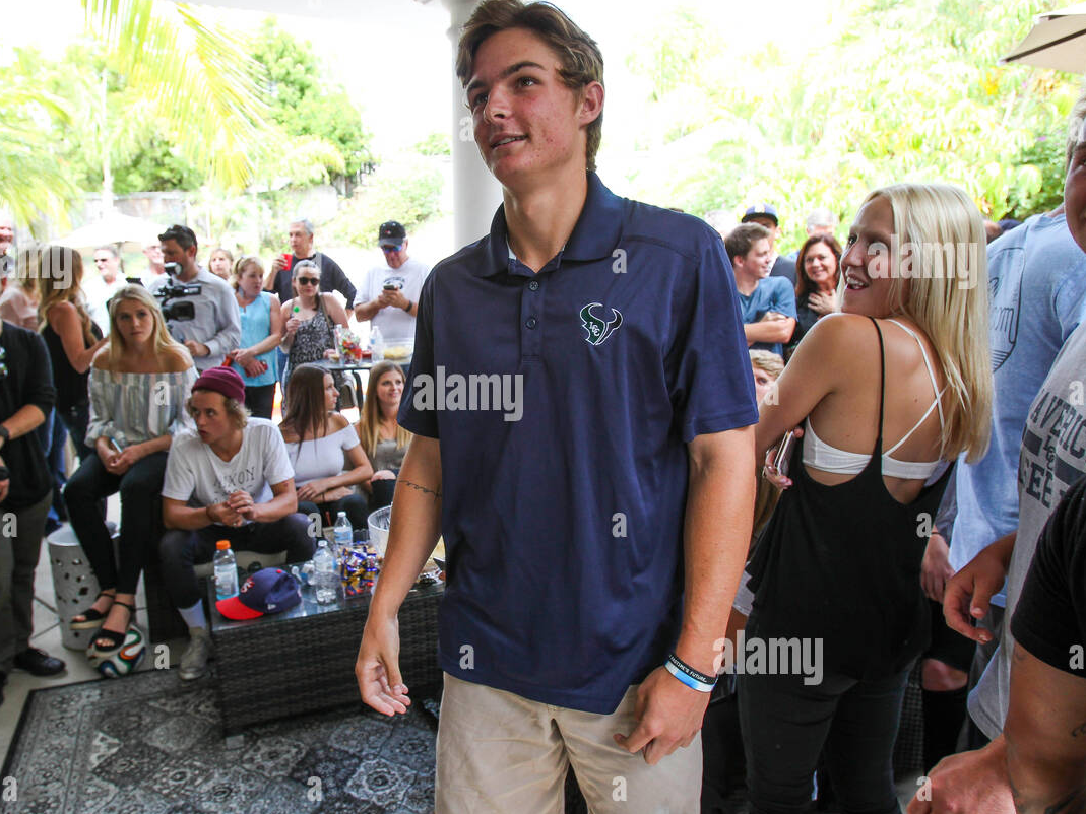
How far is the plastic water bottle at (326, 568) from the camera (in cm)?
298.2
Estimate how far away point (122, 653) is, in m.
3.31
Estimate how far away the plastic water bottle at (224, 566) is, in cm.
292.8
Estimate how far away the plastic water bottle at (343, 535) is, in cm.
323.4
